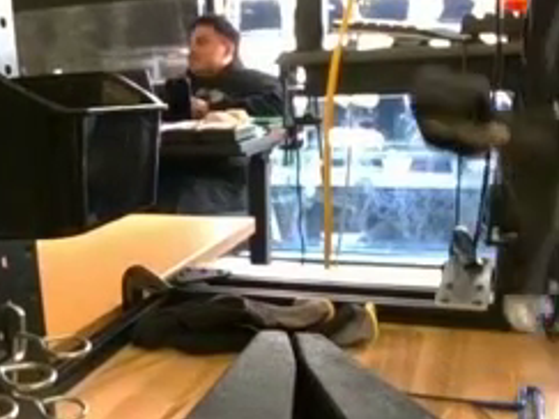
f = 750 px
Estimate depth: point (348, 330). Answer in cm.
72.7 cm, roughly.
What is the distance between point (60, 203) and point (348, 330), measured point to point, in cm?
It comes to 53.6 cm.
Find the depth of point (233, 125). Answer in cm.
229.2 cm or so.
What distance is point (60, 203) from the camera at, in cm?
Estimated at 22.1 cm.
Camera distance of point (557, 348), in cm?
Depth: 71.7 cm.
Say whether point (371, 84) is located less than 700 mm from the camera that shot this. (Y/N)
N.
